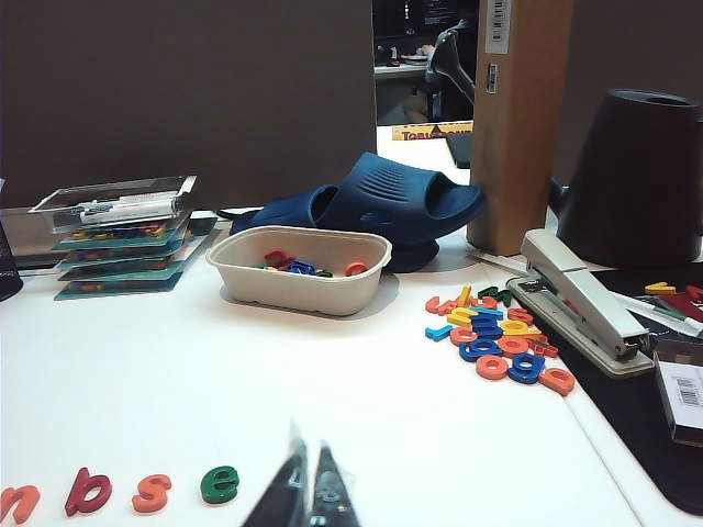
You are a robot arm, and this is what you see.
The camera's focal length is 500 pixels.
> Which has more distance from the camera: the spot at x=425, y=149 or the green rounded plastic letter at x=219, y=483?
the spot at x=425, y=149
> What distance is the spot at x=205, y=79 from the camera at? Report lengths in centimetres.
65.8 cm
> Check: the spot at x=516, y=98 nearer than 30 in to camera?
yes
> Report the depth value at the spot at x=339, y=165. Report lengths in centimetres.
72.0 cm
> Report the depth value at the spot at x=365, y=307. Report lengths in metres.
0.496 m
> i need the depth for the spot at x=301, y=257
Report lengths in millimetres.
575 mm
